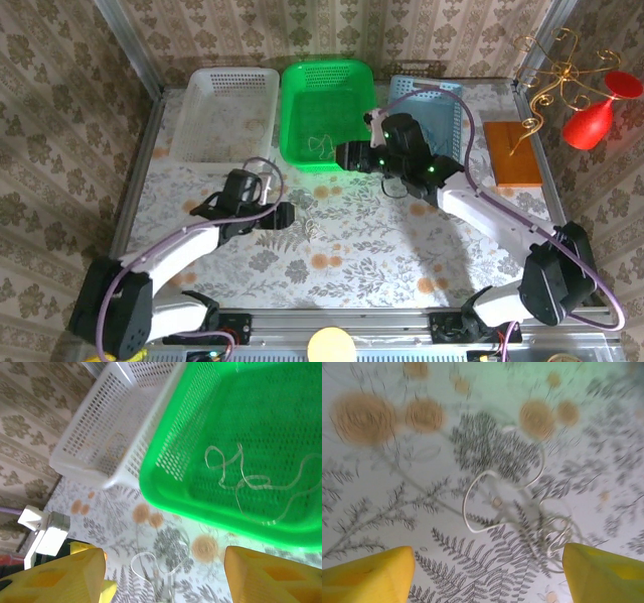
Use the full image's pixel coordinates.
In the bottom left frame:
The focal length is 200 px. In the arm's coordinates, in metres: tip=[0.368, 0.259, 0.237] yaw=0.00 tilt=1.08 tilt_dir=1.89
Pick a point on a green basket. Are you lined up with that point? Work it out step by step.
Green basket: pixel (166, 482)
Going straight down, the gripper lands at: (246, 584)
Offset right in the picture ≈ -0.084 m
Offset up in the picture ≈ 0.151 m
Picture right, in the arm's axes = (cos(yaw), sin(yaw)) = (cos(0.00), sin(0.00)) = (1.000, 0.000)
Picture up, in the arm's axes = (-sin(yaw), cos(yaw)) = (0.000, 1.000)
Move = offset right × picture right + offset up × picture up = -0.084 × (1.000, 0.000) + 0.151 × (0.000, 1.000) = (-0.084, 0.151) m
New position = tip + move = (0.368, 0.259) + (-0.084, 0.151) = (0.284, 0.410) m
Distance to move = √((-0.084)² + 0.151²) = 0.173 m
Lined up (within 0.02 m)? 0.173 ≥ 0.02, so no
